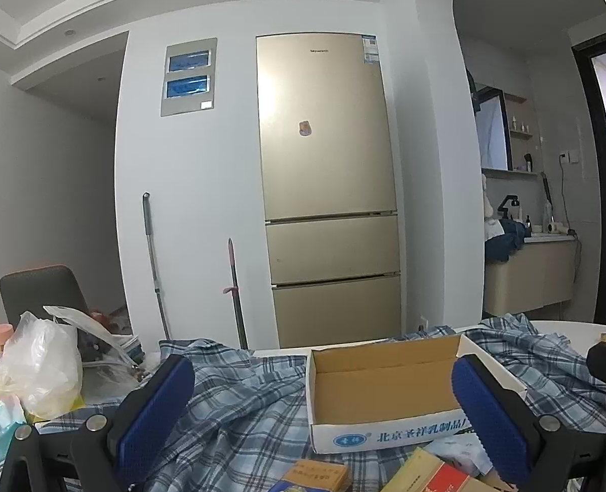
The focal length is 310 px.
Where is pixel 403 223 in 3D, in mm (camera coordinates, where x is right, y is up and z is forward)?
(583, 136, 1750)

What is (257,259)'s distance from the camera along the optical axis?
169.2 cm

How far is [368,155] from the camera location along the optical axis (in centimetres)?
117.7

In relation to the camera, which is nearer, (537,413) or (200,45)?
(537,413)

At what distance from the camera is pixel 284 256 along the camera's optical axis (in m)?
1.192

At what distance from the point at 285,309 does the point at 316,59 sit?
1039 mm

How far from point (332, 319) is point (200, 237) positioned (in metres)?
0.888

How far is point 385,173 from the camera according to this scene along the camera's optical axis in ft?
3.894

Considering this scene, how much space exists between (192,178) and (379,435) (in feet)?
5.394

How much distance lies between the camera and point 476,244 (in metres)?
1.321

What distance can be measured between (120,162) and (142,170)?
0.179 meters

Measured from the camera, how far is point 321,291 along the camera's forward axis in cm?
120.5

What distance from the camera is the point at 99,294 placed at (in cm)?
297.3

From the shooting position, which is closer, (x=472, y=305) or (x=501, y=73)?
(x=472, y=305)

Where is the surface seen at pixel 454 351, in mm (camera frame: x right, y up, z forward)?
(236, -163, 423)

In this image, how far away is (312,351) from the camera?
0.426 meters

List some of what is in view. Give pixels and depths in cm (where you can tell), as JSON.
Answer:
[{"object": "chair", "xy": [42, 294]}, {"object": "empty cardboard tray box", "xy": [375, 425], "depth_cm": 24.7}, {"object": "crumpled plastic bag", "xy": [42, 370]}, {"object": "fridge", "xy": [329, 188], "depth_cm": 118.0}, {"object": "red-white pack", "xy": [435, 491], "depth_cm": 15.5}, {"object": "blue plaid cloth", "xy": [234, 410], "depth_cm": 31.7}]

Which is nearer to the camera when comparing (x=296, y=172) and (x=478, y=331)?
(x=478, y=331)
